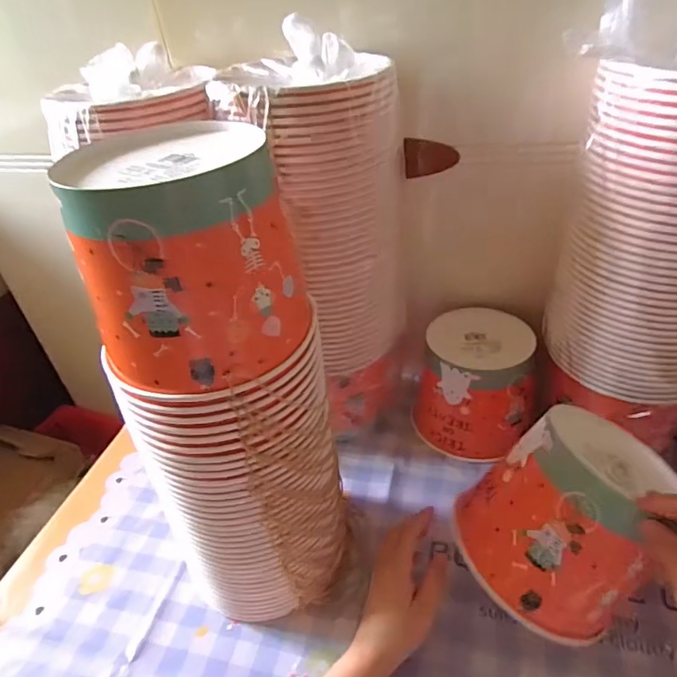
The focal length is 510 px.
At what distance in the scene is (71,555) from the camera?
56.9 centimetres

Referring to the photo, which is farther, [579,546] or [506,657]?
[506,657]

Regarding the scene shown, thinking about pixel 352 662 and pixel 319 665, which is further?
pixel 319 665

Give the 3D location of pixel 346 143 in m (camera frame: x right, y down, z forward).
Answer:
(0.007, -0.170, 0.442)

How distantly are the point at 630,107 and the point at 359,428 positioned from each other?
0.432 meters

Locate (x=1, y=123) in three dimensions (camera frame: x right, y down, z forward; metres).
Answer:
(-0.696, -0.445, 1.047)

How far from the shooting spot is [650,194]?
0.404 metres

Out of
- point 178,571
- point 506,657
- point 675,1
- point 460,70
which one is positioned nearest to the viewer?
point 675,1

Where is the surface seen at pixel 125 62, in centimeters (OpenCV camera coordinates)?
(-20.3, -26.3, 48.4)

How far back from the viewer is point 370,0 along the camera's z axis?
618 millimetres

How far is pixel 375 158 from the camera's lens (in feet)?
1.530

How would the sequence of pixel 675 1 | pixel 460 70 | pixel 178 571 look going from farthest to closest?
pixel 460 70, pixel 178 571, pixel 675 1

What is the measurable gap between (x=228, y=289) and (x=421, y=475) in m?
0.409

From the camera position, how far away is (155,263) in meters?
0.286

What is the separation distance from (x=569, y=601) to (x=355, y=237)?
1.188 feet

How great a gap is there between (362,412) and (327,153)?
325 mm

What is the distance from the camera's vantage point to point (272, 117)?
0.424 m

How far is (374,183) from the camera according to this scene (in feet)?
1.573

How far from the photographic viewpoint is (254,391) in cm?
33.3

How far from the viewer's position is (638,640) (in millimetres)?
454

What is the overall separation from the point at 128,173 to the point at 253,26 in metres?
0.402

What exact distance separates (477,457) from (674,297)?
0.284 meters

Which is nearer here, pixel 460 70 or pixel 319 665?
pixel 319 665
